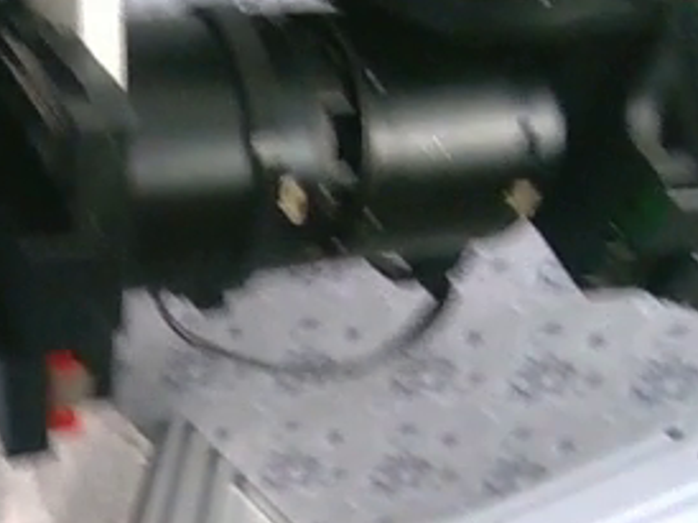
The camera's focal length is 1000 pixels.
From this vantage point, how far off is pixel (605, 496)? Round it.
That's 44 centimeters.
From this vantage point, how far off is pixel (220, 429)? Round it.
That's 77 centimeters.
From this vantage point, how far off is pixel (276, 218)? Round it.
That's 20 centimeters.
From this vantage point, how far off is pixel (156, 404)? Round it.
That's 76 centimeters.
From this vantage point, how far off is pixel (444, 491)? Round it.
That's 79 centimeters.
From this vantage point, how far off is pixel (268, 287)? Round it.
That's 73 centimeters.
